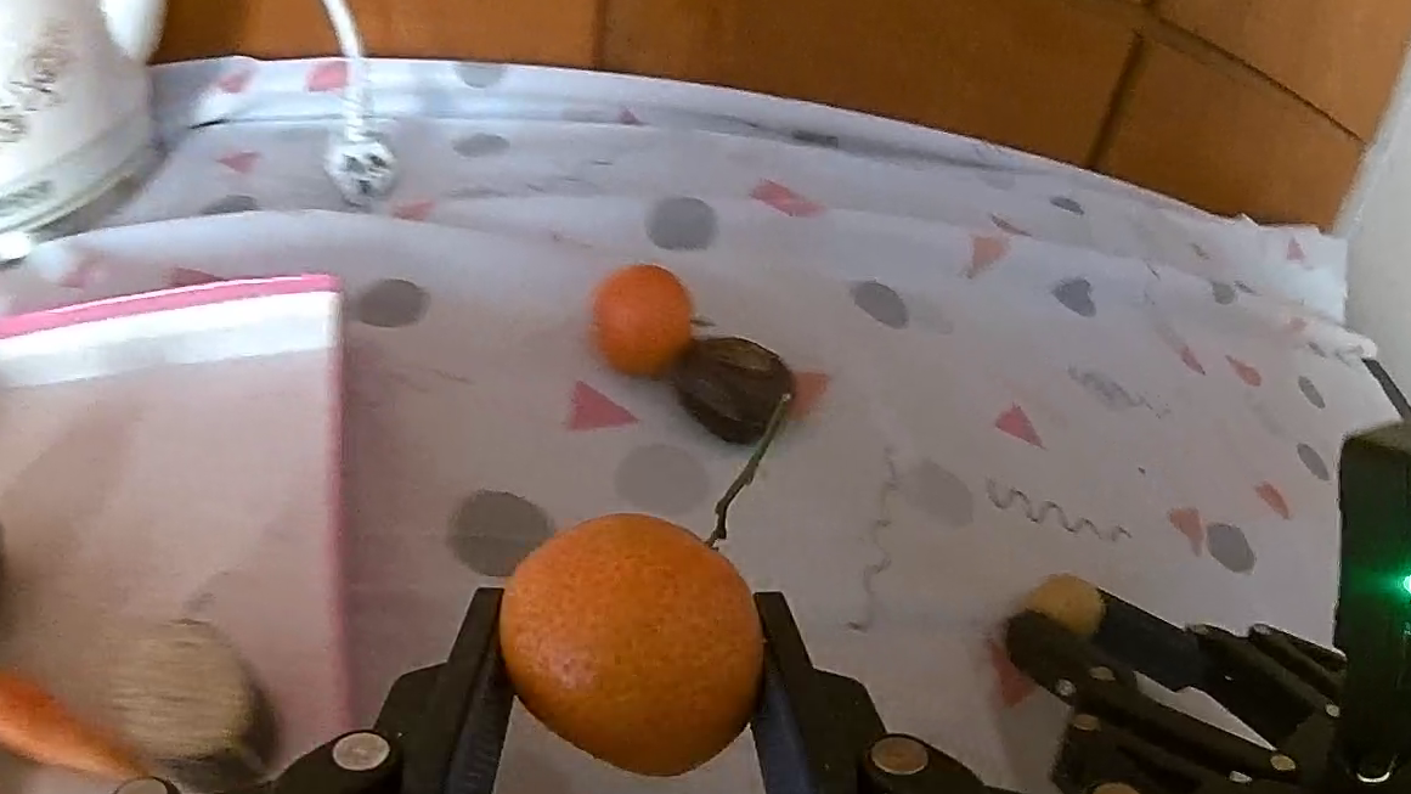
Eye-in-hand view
Who's closer to the camera, the carrot at (38,721) or the pink-rimmed tray at (147,441)? The carrot
The large orange at (633,642) — how wide is it in reality? Approx. 3.9 cm
